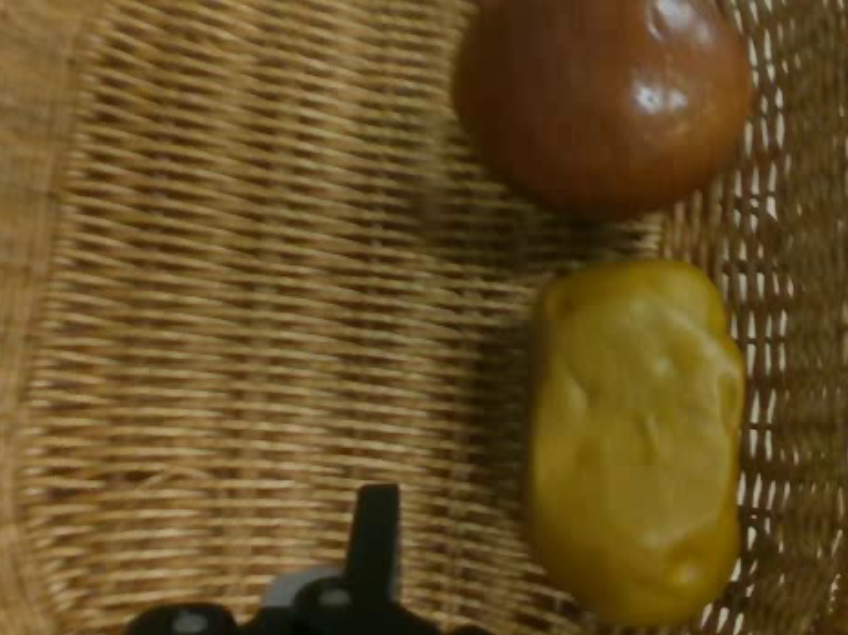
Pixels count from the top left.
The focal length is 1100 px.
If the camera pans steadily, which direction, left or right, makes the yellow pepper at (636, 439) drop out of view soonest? Left.
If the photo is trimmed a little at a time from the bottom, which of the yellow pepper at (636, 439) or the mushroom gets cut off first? The yellow pepper.
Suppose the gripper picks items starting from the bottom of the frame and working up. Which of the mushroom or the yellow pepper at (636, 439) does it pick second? The mushroom.
